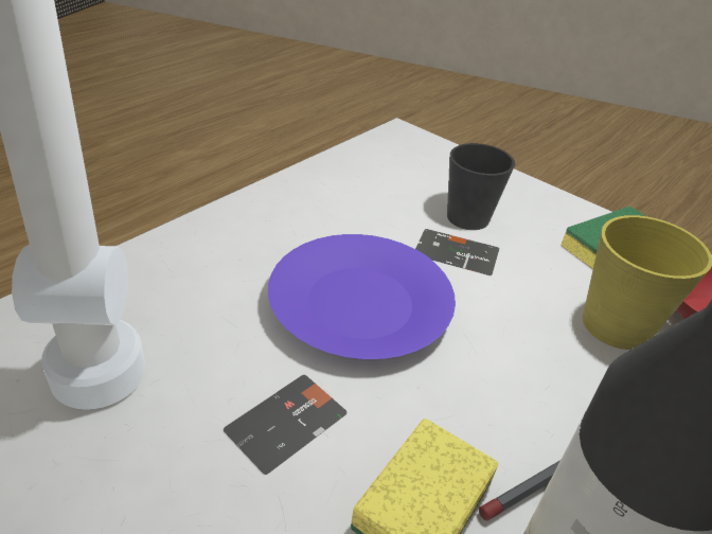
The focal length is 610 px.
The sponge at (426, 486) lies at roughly 42 centimeters from the camera.
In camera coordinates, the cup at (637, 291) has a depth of 53 centimeters.
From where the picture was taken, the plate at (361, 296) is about 60 centimeters away.
